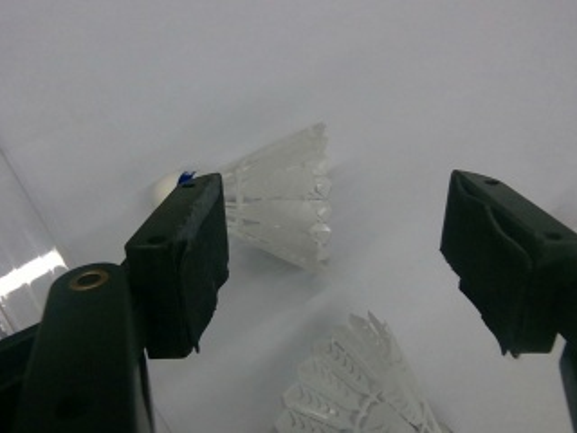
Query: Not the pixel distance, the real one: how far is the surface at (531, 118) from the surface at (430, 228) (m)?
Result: The distance is about 0.101m.
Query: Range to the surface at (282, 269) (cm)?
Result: The camera is 18.8cm from the surface at (282, 269).
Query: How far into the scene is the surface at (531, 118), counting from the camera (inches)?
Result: 8.9in or so.
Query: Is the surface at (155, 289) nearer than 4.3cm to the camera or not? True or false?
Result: False.
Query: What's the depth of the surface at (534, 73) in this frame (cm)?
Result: It's about 23.7cm away.
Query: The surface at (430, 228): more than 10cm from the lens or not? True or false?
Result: True.
